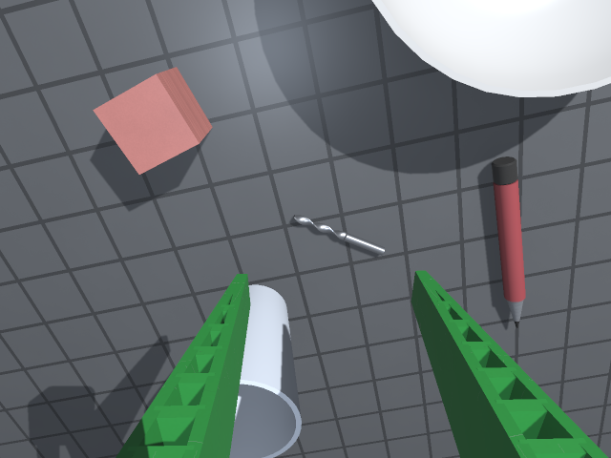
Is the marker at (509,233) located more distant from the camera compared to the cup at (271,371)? yes
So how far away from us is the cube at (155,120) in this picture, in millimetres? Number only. 211
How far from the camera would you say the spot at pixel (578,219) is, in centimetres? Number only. 28.5
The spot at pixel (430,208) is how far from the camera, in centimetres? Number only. 27.9
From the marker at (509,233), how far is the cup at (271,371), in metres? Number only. 0.179
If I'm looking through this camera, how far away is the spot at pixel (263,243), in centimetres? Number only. 28.8
